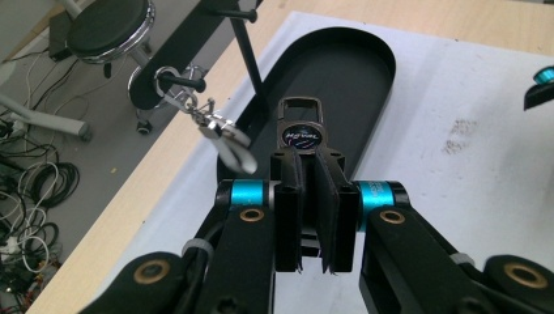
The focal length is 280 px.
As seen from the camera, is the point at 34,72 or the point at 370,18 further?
the point at 34,72

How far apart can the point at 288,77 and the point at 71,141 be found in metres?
1.365

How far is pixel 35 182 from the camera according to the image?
4.100 ft

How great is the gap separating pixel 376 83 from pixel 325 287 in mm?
258

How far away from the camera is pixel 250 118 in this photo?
370 millimetres

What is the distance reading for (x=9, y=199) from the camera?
123.4cm

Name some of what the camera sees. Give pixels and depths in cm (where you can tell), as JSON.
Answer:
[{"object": "clip", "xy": [225, 134], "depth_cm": 25.9}, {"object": "keyring", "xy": [301, 131]}]

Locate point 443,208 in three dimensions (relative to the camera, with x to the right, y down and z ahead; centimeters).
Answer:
(17.0, 5.2, 28.7)

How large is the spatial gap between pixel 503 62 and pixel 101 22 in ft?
3.577

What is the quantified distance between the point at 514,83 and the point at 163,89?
1.269 feet

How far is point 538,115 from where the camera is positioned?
0.309 metres

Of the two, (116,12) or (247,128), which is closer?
(247,128)

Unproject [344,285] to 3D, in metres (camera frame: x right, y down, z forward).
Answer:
(0.065, 0.125, 0.275)

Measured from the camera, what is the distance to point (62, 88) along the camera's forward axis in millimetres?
1537

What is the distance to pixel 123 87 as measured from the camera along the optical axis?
4.690 feet

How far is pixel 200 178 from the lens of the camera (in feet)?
1.192

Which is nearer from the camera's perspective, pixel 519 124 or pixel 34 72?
pixel 519 124

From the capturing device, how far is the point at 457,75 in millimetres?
353
